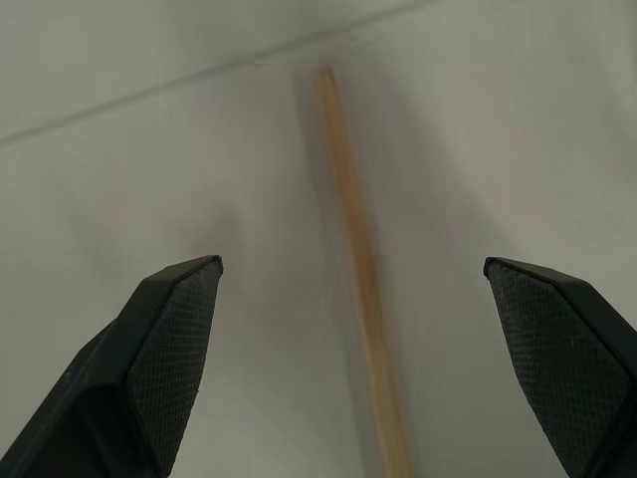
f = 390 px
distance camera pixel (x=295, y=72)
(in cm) about 13.9 centimeters
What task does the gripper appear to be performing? The gripper appears to be positioned to pick up a tan stick from a pale surface.
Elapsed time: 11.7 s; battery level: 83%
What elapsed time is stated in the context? 11.7 s
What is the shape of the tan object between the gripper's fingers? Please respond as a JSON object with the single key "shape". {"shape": "long, thin and straight"}
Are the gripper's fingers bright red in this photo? No, they are not.
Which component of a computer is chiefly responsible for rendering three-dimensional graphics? The graphics processing unit (GPU).
